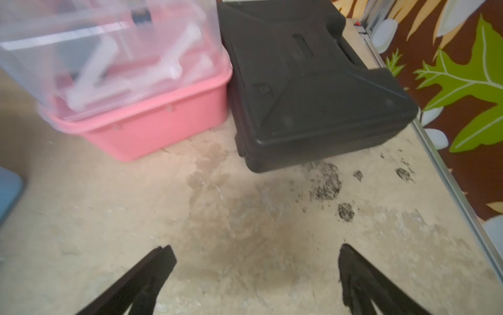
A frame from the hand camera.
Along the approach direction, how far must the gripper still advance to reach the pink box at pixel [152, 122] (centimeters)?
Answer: 10.2
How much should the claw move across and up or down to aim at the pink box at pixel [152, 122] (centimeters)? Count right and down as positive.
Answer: (-9.5, -3.9)
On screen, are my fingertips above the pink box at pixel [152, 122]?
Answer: no
